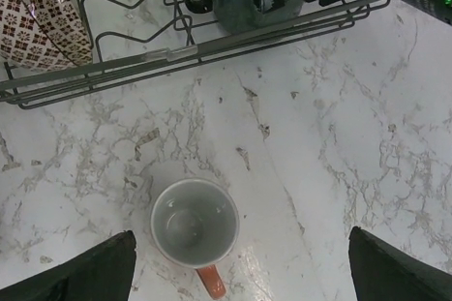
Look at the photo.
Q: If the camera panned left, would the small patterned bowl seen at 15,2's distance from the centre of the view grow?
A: no
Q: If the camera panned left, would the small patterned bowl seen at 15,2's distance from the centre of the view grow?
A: no
